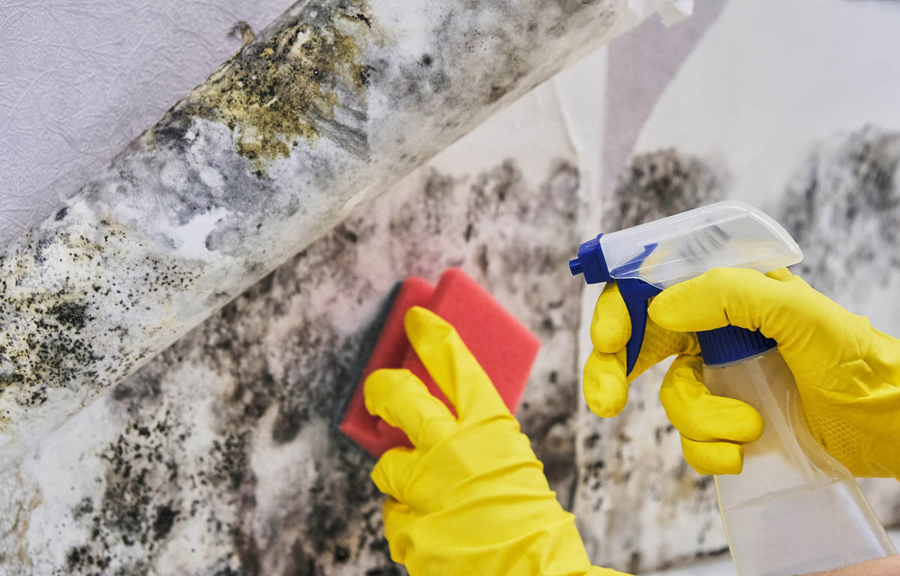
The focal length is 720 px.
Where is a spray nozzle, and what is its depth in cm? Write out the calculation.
Pixel: (682, 256)
Endpoints: (572, 274), (784, 230)
Size in pixels = sqrt((784 - 572)**2 + (274 - 230)**2) = 217 px
Real size ~ 10.5 cm
Distance = focal length * real size / size in pixels = 720 * 10.5 / 217 = 34.8 cm
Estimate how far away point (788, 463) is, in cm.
34.8
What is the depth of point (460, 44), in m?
0.37
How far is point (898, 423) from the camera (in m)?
0.33
